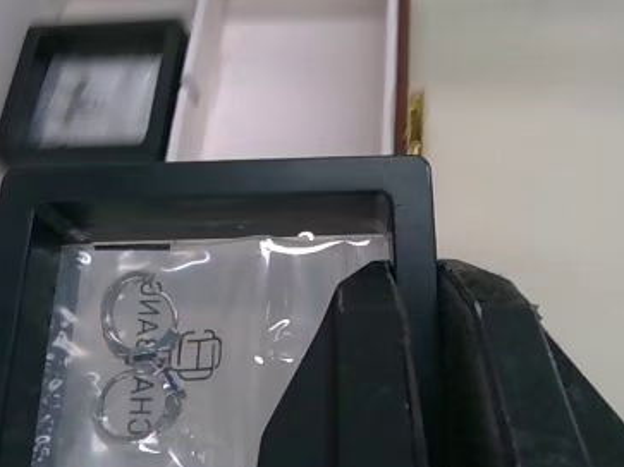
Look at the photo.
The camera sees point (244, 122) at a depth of 28.5 centimetres.
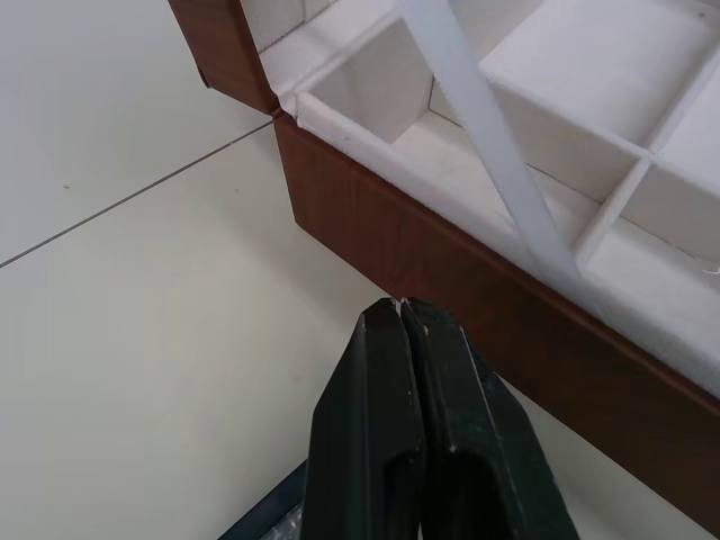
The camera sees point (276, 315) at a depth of 15.8 centimetres.
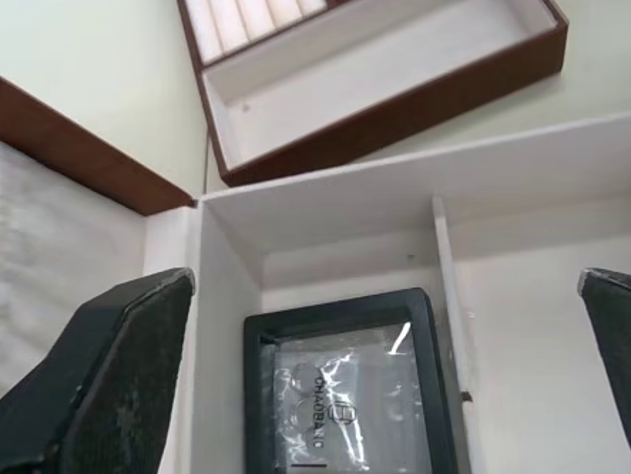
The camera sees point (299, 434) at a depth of 20.4 centimetres.
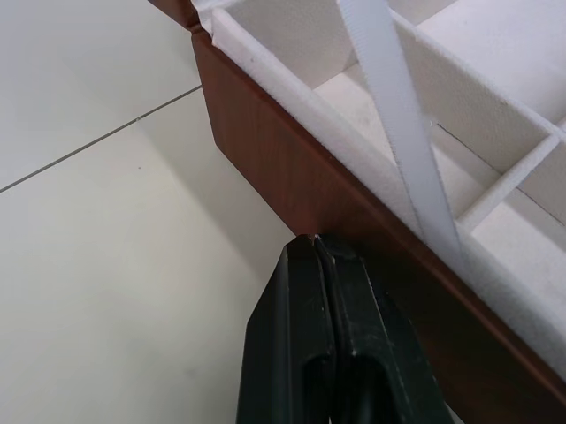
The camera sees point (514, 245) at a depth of 13.6 centimetres.
